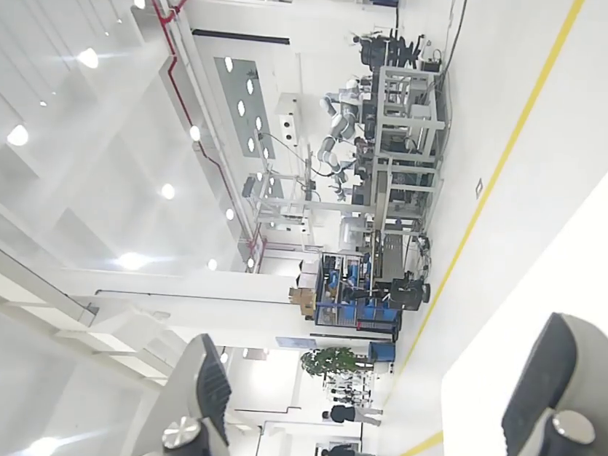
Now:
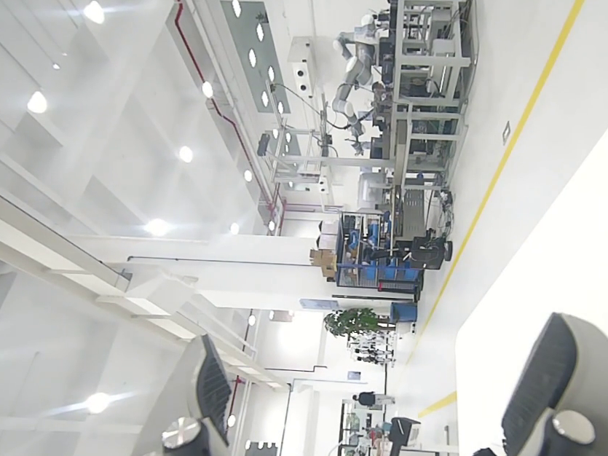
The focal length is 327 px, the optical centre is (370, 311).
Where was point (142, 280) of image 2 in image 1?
[109, 315]
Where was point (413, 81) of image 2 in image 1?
[392, 138]
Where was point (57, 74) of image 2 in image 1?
[43, 111]
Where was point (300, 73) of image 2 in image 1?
[286, 124]
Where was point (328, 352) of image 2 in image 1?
[303, 393]
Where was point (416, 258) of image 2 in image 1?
[395, 299]
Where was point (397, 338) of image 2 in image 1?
[375, 378]
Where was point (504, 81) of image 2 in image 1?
[475, 143]
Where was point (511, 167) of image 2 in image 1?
[484, 218]
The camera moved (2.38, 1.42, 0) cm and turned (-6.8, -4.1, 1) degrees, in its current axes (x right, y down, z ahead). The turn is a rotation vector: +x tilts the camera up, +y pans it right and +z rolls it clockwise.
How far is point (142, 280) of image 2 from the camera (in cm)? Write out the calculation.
Match in image 1: (109, 315)
Lens distortion: small
Corrected for the turn = (109, 315) rotated by (6.8, 4.1, -1) degrees = (144, 281)
Parallax in x = 144 − 142 = 2 px, too small to triangulate
Estimated depth ≈ 395.2 cm
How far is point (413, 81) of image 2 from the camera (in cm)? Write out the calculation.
Match in image 1: (392, 138)
Lens distortion: small
Corrected for the turn = (392, 138) rotated by (6.8, 4.1, -1) degrees = (415, 83)
Parallax in x = 415 − 413 = 2 px, too small to triangulate
Estimated depth ≈ 359.5 cm
